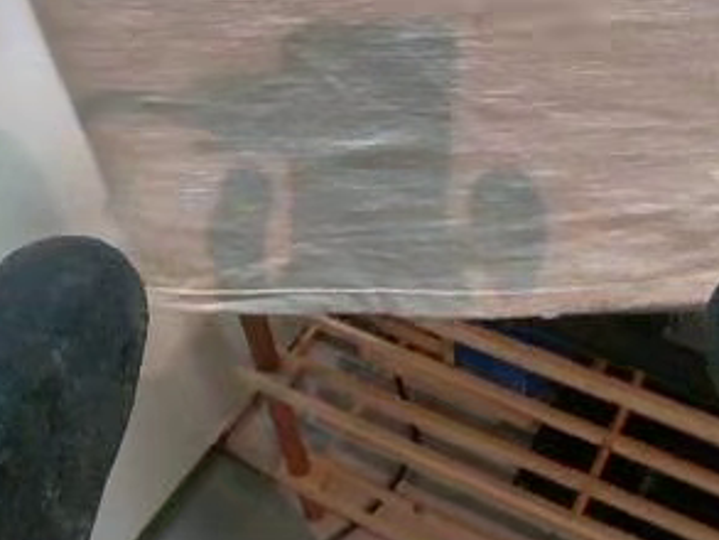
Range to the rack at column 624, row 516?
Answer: 78.4 centimeters
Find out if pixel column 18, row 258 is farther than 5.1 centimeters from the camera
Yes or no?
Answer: Yes
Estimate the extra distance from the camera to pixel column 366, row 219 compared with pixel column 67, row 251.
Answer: 24.9 centimeters
